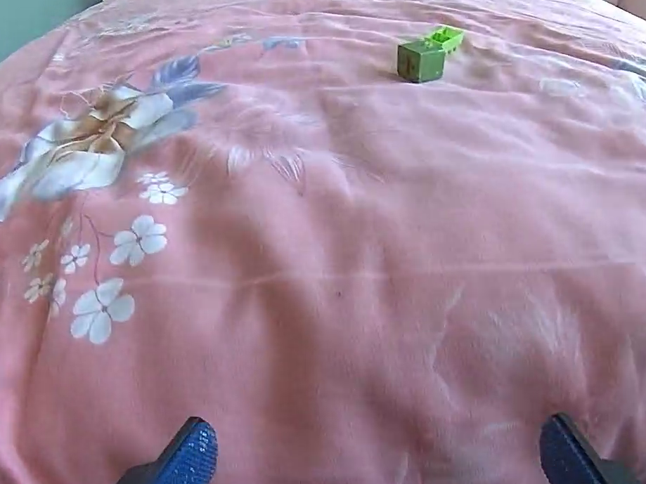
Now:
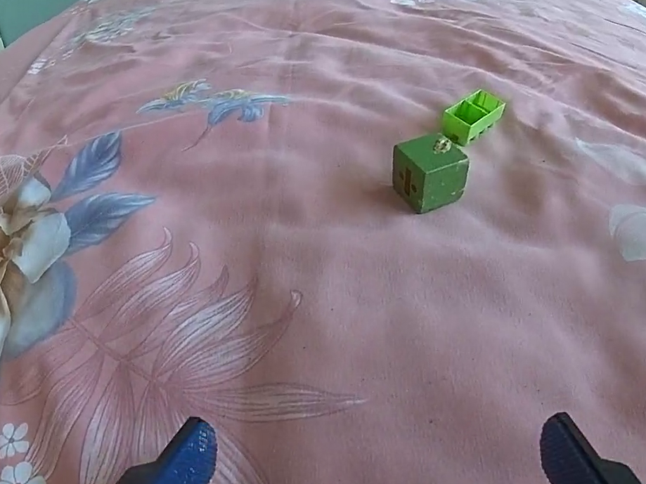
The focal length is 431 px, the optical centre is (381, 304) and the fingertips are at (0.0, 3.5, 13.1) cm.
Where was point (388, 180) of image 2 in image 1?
[392, 69]
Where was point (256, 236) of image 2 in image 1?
[318, 91]
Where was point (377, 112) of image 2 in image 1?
[378, 42]
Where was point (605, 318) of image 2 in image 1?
[541, 116]
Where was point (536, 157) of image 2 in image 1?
[487, 60]
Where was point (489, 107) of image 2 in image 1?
[454, 34]
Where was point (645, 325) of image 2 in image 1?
[568, 118]
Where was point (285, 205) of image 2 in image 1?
[331, 79]
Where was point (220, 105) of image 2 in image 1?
[269, 40]
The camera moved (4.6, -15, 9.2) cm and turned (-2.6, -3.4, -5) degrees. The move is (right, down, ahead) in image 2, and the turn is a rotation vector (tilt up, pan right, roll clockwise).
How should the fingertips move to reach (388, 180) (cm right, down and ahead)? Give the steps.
Same point in image 1: (392, 69)
Lens distortion: too large to triangulate
Depth by eye ≈ 23.8 cm
Right of the camera ≈ 0.4 cm
Down from the camera ≈ -7.1 cm
Offset = (right, down, depth) - fingertips = (0.4, -7.1, 23.8) - (0.0, 3.5, 13.1) = (0.4, -10.6, 10.7) cm
Between the fingers? no
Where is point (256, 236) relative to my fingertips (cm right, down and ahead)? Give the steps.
Same point in image 1: (318, 91)
Lens distortion: too large to triangulate
Depth by eye ≈ 20.7 cm
Right of the camera ≈ -6.2 cm
Down from the camera ≈ -3.4 cm
Offset = (right, down, depth) - fingertips = (-6.2, -3.4, 20.7) - (0.0, 3.5, 13.1) = (-6.2, -6.9, 7.6) cm
Between the fingers? no
